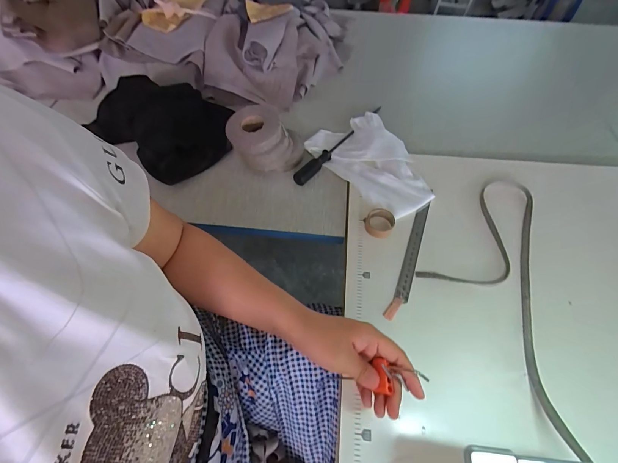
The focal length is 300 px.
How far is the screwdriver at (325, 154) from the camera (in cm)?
59.6
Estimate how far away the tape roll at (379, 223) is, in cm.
47.9
